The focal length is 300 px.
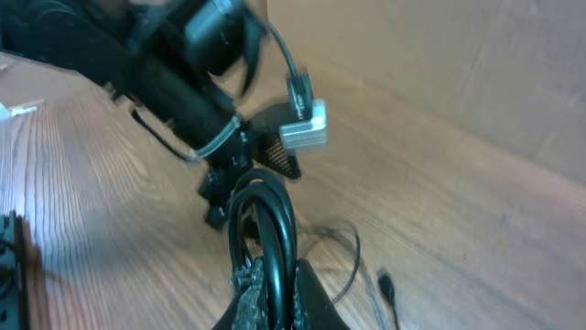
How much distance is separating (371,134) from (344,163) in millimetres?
101

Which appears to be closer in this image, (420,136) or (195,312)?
(195,312)

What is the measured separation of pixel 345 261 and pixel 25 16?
1.289ft

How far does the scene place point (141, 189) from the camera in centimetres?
53.6

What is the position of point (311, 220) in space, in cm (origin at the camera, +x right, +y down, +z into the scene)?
(3.2, 8.6, 45.6)

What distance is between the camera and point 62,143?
2.178 ft

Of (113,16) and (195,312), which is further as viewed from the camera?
(195,312)

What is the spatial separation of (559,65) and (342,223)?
39.0 centimetres

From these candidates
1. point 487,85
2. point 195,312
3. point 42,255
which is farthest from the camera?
point 487,85

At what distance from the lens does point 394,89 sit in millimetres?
696

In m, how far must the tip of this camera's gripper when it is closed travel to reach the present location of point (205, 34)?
0.19

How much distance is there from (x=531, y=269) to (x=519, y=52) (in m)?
0.33

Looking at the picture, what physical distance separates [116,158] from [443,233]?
61.4 cm

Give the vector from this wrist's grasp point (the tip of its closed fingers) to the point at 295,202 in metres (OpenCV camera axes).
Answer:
(0.008, 0.027, 0.389)

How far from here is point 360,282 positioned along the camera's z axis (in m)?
0.38

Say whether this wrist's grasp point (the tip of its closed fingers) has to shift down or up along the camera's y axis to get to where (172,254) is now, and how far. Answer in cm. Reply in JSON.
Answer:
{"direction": "down", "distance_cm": 9.7}

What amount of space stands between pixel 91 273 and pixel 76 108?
0.54 meters

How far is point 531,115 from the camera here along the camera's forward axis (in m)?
0.49

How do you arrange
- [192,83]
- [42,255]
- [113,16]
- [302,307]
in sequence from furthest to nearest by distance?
[42,255] → [192,83] → [113,16] → [302,307]

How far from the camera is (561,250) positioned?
1.281ft

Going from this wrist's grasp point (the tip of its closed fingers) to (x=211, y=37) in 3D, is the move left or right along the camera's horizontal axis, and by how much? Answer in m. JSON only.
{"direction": "left", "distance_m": 0.058}

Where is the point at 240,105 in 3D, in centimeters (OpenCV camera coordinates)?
(-12.0, -13.9, 71.2)

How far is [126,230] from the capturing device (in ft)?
1.54

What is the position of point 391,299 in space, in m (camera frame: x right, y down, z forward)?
(0.124, 0.166, 0.363)

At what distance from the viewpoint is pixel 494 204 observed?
45.0 centimetres

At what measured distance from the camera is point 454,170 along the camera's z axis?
19.91 inches

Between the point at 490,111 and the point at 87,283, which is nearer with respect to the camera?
the point at 87,283
